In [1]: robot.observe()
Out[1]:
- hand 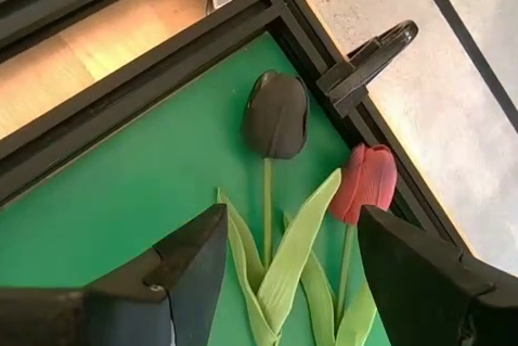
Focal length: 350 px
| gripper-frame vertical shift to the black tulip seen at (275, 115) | up: 0.015 metres |
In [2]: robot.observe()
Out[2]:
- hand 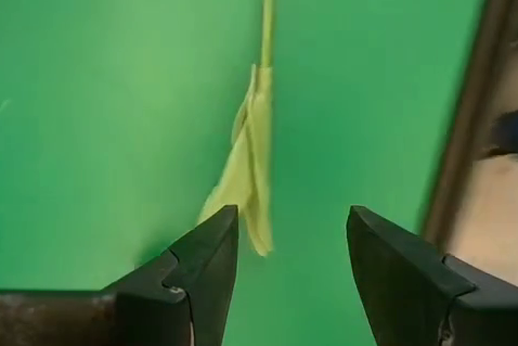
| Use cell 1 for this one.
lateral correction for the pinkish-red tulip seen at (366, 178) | right |
